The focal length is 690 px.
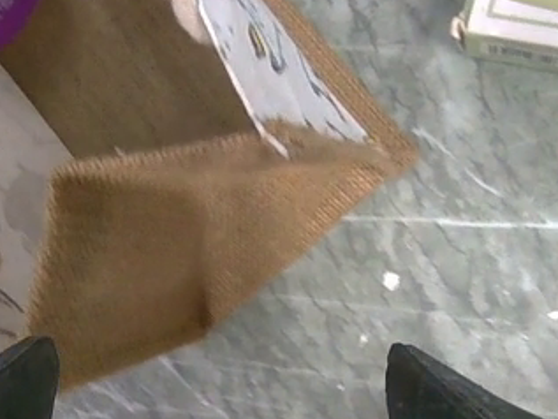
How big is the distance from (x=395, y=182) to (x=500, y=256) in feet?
0.18

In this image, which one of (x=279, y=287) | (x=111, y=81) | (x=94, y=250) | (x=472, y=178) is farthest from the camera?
(x=111, y=81)

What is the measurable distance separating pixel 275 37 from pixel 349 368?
0.509ft

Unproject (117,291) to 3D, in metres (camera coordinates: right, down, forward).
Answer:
(-0.055, 0.028, 0.230)

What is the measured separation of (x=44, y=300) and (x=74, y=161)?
6.80 inches

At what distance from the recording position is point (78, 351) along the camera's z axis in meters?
0.22

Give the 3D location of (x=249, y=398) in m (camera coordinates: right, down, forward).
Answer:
(-0.015, 0.092, 0.329)

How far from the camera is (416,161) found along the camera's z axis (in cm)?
30.7

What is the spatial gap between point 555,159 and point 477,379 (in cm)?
9.7

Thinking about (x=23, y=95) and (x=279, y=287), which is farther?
(x=23, y=95)

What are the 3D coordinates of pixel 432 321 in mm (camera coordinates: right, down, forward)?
(67, 49, 305)

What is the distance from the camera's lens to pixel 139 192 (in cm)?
21.2

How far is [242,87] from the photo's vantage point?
0.550 ft

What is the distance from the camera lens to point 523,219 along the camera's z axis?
295 millimetres

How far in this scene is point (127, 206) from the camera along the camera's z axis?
0.698 feet

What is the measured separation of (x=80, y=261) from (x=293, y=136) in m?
0.07

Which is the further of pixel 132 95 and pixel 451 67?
pixel 132 95

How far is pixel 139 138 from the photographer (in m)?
0.34

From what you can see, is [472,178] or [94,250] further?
[472,178]

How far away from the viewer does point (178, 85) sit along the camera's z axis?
33.7cm

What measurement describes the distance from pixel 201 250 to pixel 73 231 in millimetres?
101

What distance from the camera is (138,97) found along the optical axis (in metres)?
0.34

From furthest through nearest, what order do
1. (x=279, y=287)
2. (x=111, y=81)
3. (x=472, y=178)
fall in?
(x=111, y=81) > (x=279, y=287) > (x=472, y=178)
